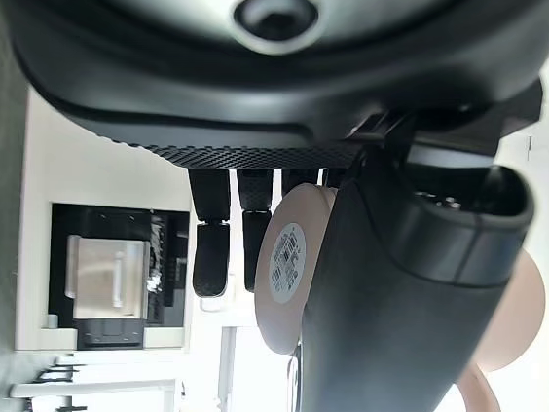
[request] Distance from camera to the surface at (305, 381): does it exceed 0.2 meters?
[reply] no
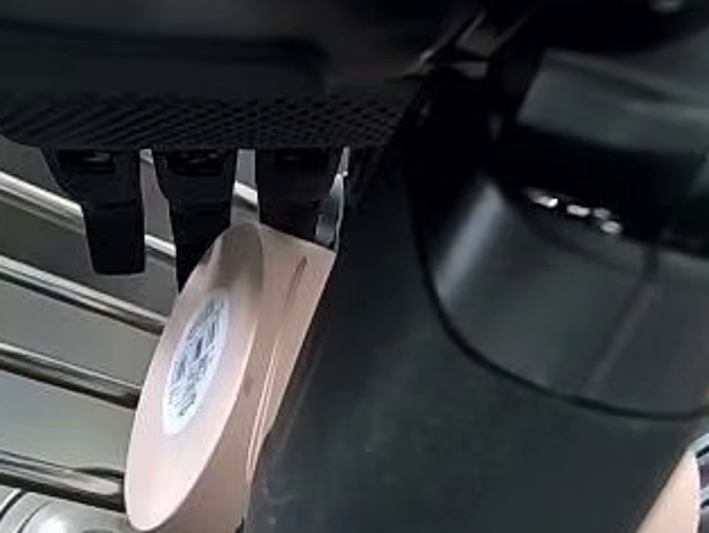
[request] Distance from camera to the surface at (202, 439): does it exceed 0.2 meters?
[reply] no
